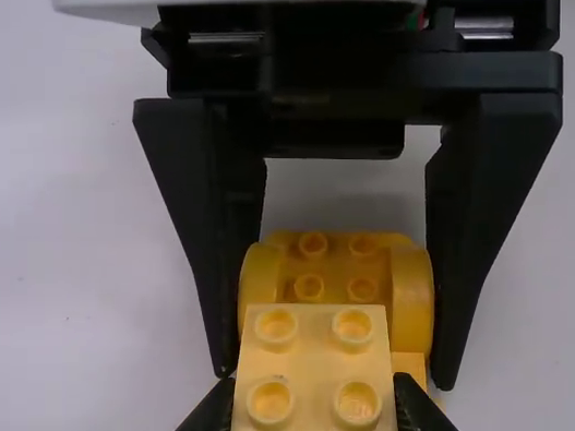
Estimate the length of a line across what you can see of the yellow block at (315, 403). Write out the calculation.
Real size ~ 3.1 cm
Endpoints: (235, 403), (394, 403)
Apparent size = 394 - 235 = 159 px
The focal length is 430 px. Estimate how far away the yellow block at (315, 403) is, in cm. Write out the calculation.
Depth = focal length * real size / apparent size = 430 * 3.1 / 159 = 8.4 cm
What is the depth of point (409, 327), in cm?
11.7
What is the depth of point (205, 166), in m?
0.10
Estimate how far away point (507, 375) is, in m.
0.14
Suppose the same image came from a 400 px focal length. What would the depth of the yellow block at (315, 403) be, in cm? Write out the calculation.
Depth = focal length * real size / apparent size = 400 * 3.1 / 159 = 7.8 cm
